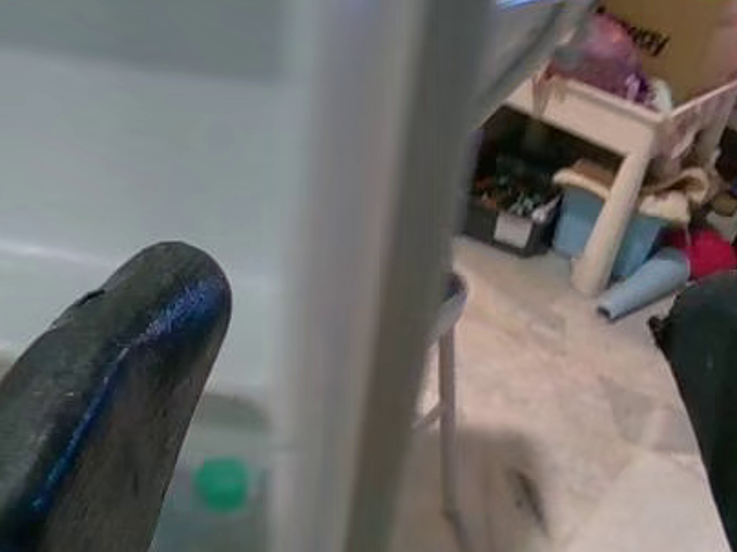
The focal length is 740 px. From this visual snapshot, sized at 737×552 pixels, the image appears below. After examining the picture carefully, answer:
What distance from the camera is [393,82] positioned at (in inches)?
11.36

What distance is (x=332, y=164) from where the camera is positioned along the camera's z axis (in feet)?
0.813

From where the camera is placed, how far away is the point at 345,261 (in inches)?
11.69

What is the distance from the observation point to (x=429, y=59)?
0.943 feet

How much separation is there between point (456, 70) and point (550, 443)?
952 millimetres

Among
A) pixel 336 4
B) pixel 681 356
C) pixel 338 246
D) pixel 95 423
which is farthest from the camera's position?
pixel 338 246

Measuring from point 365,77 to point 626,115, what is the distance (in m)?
1.169

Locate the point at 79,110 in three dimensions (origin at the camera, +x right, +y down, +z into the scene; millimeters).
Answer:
(-120, -69, 308)

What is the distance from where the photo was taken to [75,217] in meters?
0.338

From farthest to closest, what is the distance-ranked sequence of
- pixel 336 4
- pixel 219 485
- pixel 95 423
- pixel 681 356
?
pixel 219 485
pixel 336 4
pixel 681 356
pixel 95 423

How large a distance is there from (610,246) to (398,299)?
1177mm

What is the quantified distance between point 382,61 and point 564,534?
89.6 centimetres

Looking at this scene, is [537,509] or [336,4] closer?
[336,4]

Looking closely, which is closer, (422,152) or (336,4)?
(336,4)

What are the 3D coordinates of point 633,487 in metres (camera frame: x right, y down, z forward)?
(0.395, 0.314, 1.097)

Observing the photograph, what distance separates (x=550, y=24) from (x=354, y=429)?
0.427 meters

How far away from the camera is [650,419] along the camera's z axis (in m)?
1.217

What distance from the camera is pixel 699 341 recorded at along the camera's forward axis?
0.307ft

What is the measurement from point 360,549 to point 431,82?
308 millimetres

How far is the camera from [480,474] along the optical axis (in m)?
1.080

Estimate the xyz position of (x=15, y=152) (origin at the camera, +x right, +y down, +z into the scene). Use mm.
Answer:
(-155, -54, 325)

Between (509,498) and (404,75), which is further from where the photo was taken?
(509,498)

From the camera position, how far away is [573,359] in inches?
51.91
